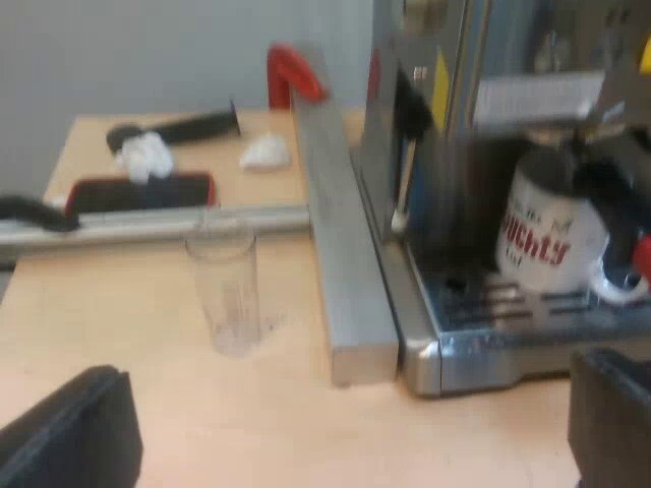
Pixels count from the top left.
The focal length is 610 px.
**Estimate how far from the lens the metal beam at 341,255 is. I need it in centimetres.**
Somewhere near 53.8 cm.

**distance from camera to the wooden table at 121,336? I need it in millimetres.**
Close to 529 mm.

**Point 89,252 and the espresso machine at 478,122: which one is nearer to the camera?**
The espresso machine at 478,122, I think.

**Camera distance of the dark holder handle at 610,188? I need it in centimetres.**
Roughly 35.8 cm.

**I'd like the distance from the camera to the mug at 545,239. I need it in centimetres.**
45.7 cm or so.

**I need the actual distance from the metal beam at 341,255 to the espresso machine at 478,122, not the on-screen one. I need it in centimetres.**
That's roughly 22.3 cm.

